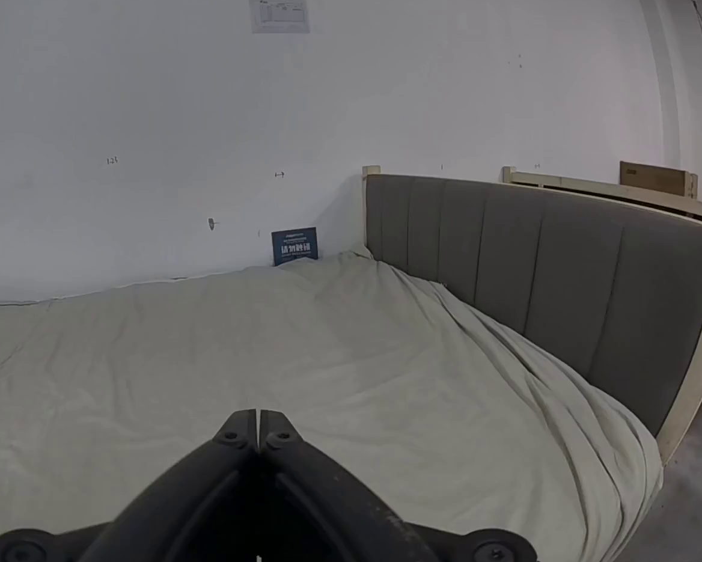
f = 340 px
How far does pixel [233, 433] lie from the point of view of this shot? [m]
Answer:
0.090
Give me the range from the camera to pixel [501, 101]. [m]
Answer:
1.523
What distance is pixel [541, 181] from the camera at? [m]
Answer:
1.516
